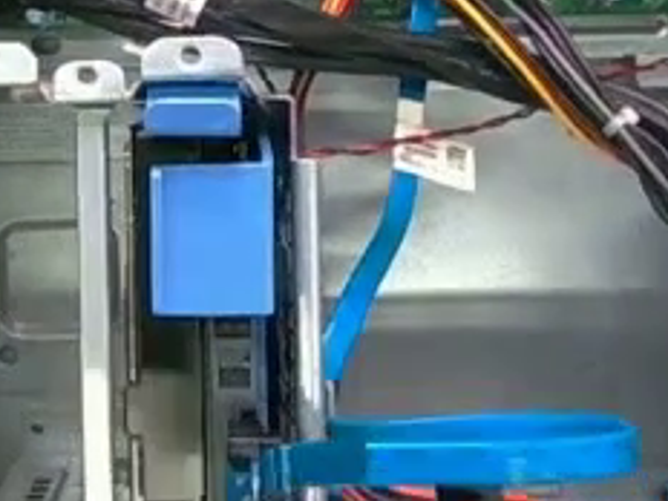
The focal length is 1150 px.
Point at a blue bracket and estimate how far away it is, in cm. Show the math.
Pixel: (508, 447)
Opposite edges: (265, 456), (636, 447)
Size in the image = √((636 − 265)² + (456 − 447)²) = 371 px
True size ≈ 6.9 cm
Distance from the camera = focal length × true size / size in the image = 1150 × 6.9 / 371 = 21.4 cm
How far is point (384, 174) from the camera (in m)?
0.356
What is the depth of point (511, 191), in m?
0.356
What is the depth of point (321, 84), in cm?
35.6
